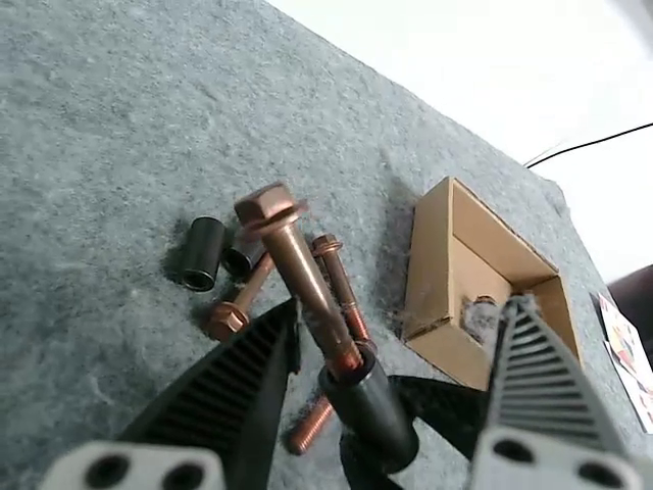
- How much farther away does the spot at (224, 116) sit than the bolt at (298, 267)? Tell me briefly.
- The spot at (224, 116) is farther by 19.1cm.
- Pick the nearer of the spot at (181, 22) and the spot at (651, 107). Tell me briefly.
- The spot at (181, 22) is nearer.
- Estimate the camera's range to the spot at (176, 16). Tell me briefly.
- About 31.8cm from the camera.
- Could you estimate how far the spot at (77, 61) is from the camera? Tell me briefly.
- 24.2cm from the camera.
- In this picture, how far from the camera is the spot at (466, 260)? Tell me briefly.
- That's 40.1cm.
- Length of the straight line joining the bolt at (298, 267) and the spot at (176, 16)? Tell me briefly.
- About 28.4cm apart.
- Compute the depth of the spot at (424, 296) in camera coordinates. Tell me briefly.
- It's about 29.7cm away.
